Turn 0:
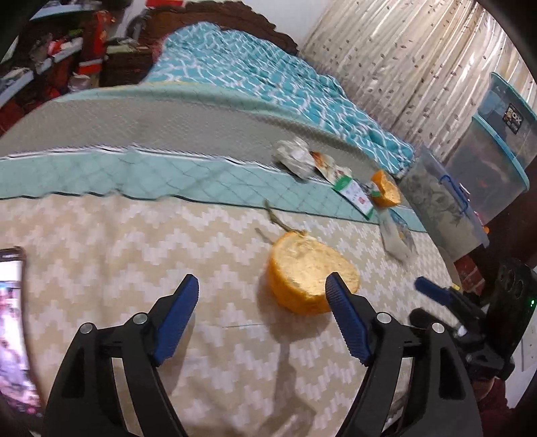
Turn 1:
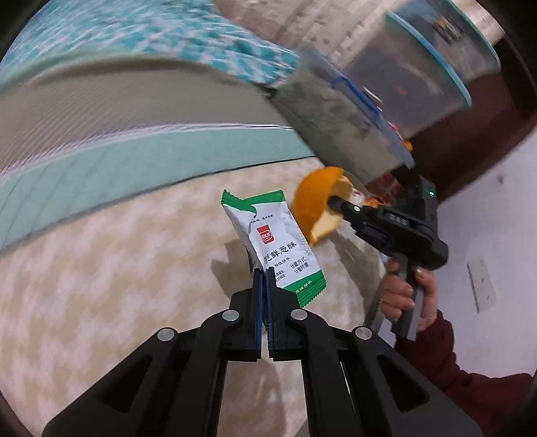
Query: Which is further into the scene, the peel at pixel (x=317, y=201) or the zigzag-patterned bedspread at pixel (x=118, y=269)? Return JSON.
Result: {"result": "peel"}
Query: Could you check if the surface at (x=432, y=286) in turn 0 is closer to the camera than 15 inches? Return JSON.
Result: {"result": true}
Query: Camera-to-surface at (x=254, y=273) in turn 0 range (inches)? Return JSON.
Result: {"result_in": 7.3}
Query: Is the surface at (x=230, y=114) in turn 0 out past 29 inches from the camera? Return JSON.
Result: {"result": false}
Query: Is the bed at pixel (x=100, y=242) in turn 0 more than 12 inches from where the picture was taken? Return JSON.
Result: {"result": false}
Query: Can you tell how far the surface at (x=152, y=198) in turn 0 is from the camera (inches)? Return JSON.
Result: {"result_in": 7.3}
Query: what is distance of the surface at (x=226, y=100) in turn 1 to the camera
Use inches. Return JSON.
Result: {"result_in": 12.9}
